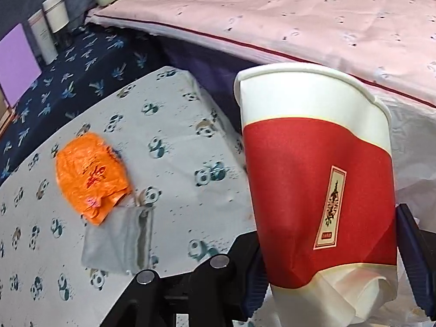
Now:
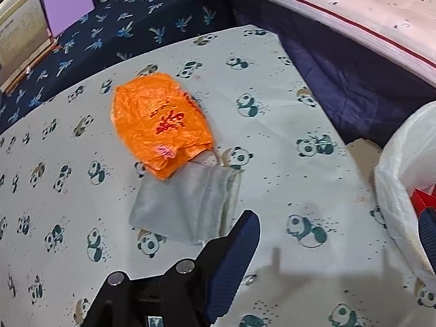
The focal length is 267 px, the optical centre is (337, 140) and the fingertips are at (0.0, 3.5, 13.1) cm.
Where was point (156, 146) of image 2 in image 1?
[86, 198]
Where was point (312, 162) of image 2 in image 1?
[207, 190]
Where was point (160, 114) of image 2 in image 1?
[89, 170]
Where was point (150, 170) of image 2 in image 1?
[88, 219]
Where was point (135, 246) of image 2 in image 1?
[89, 282]
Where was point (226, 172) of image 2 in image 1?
[138, 211]
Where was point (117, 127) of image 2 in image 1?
[62, 187]
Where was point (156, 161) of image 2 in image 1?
[89, 211]
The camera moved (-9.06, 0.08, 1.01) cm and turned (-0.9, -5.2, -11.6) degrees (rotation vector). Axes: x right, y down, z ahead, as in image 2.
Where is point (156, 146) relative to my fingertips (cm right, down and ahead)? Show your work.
Match in image 1: (86, 198)
Lens distortion: too large to triangulate
Estimated depth ≈ 18.3 cm
Right of the camera ≈ -14.8 cm
Down from the camera ≈ 0.5 cm
Offset = (right, down, depth) − fingertips = (-14.8, 0.5, 18.3) − (0.0, 3.5, 13.1) = (-14.8, -3.0, 5.2) cm
Would closing now pinch that exact spot? no
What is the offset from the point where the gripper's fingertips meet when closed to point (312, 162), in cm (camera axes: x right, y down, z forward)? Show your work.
Match in image 1: (207, 190)
Lens distortion: too large to triangulate
Estimated depth ≈ 23.8 cm
Right of the camera = (x − centre x) × depth ÷ focal length = (312 − 337) × 23.8 ÷ 267 = -2.2 cm
Down from the camera = (y − centre y) × depth ÷ focal length = (162 − 140) × 23.8 ÷ 267 = 2.0 cm
Offset = (right, down, depth) − fingertips = (-2.2, 2.0, 23.8) − (0.0, 3.5, 13.1) = (-2.2, -1.5, 10.7) cm
Would closing now pinch that exact spot? no
